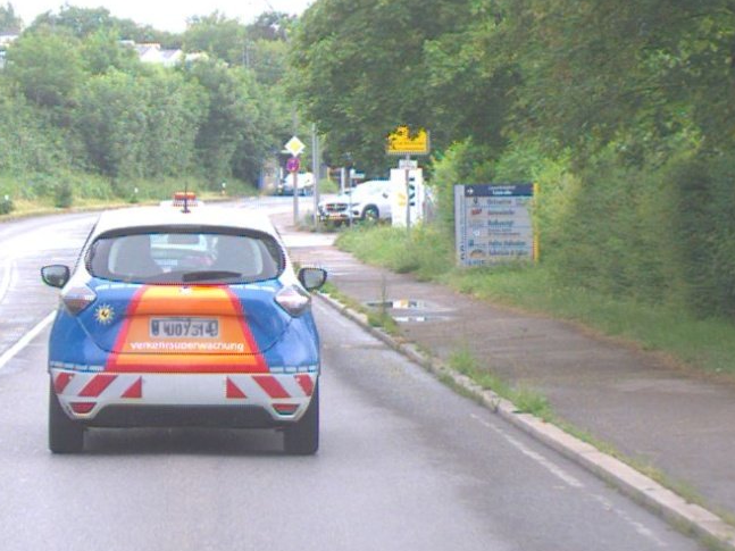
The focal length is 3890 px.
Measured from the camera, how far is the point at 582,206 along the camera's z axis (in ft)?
204

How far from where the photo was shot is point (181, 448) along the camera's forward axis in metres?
23.2

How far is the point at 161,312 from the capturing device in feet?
76.2

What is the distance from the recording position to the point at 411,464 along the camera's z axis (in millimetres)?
22595

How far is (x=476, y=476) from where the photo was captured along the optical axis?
820 inches

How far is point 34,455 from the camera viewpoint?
22.6 meters

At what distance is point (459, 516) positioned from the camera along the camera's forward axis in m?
18.6

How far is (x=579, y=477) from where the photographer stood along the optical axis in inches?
823
